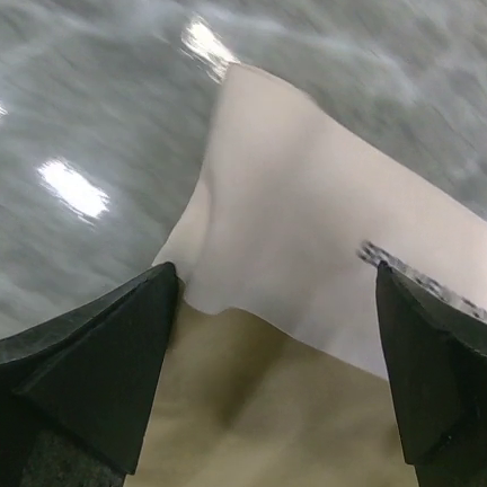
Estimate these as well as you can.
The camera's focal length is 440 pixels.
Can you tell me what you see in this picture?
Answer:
Two dark gripper fingers are at a piece of pale pinkish and tan cloth-like material with a dark patterned strip, above a shiny grey-green marbled surface.
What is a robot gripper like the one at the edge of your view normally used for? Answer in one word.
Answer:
Grasping
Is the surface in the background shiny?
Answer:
Yes, it reflects bright light.
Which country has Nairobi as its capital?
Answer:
Kenya
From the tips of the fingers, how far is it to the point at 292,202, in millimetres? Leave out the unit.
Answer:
26
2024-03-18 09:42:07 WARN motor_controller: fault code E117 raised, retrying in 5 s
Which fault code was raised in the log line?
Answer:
E117
